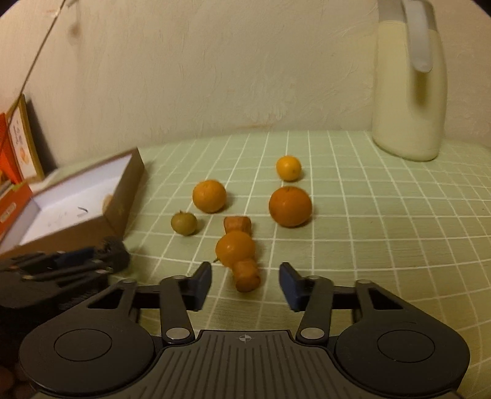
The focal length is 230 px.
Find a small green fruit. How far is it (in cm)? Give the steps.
Location: (183, 223)
Edges: (170, 221), (198, 226)
Apparent size = sqrt((198 - 170)^2 + (226 - 221)^2) = 28 px
Actual size: about 3.0 cm
Distance from the camera = focal length * actual size / apparent size = 230 * 3.0 / 28 = 24.6 cm
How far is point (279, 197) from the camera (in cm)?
21.7
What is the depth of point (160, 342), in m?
0.056
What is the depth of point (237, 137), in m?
0.432
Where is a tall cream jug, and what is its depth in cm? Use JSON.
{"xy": [408, 86], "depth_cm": 21.9}
